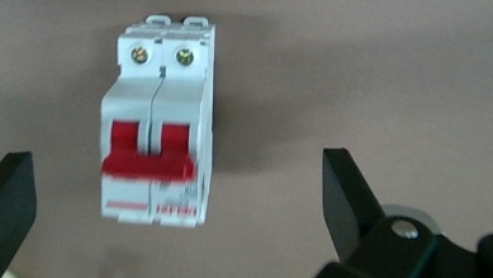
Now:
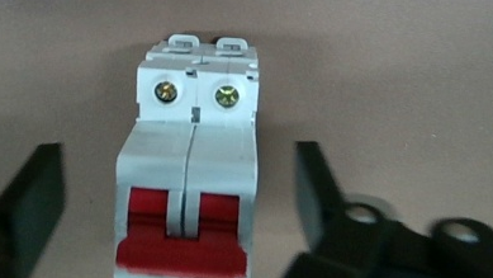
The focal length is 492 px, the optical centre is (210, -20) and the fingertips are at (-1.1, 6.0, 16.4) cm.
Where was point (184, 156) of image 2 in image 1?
[150, 97]
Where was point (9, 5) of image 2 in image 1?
out of view
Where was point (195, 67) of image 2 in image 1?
[162, 37]
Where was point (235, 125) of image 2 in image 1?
[191, 78]
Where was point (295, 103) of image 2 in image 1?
[247, 67]
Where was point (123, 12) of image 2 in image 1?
out of view
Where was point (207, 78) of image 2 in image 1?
[170, 44]
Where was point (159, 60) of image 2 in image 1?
[135, 32]
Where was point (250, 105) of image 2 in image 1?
[202, 64]
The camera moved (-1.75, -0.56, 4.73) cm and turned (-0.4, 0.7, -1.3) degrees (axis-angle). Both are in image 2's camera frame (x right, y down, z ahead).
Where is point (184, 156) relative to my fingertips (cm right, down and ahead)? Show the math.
In image 1: (150, 97)
Lens distortion: small
Corrected for the turn = (150, 97) rotated by (0.4, -0.7, 1.3) degrees = (141, 92)
Parallax in y = 92 - 156 = -64 px
Pixels from centre = 92 - (-20) = 112 px
Depth = (focal length × move down - pixels from centre × move ahead) / parallax = (492 × (-0.56) - 112 × 4.73) / (-64) = (-275.52 - 529.76) / (-64) = -805.28 / (-64) = 12.6 cm
Right of the camera = (x - centre x) × depth / focal length = (184 - 210) × 12.6 / 492 = -0.7 cm
Down from the camera = (y - centre y) × depth / focal length = (156 - (-20)) × 12.6 / 492 = 4.5 cm
From the fingertips = (right, down, depth) - fingertips = (-0.7, 4.5, 12.6) - (-1.1, 6.0, 16.4) = (0.4, -1.5, -3.8) cm
Between the fingers? no
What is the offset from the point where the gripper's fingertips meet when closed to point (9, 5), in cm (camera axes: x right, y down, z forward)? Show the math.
In image 1: out of view, so can't triangulate
Depth ≈ 18.7 cm
Right of the camera = (x - centre x) × depth / focal length = (9 - 210) × 18.7 / 492 = -7.6 cm
Down from the camera = (y - centre y) × depth / focal length = (5 - (-20)) × 18.7 / 492 = 1.0 cm
From the fingertips = (right, down, depth) - fingertips = (-7.6, 1.0, 18.7) - (-1.1, 6.0, 16.4) = (-6.5, -5.0, 2.3) cm
Between the fingers? no
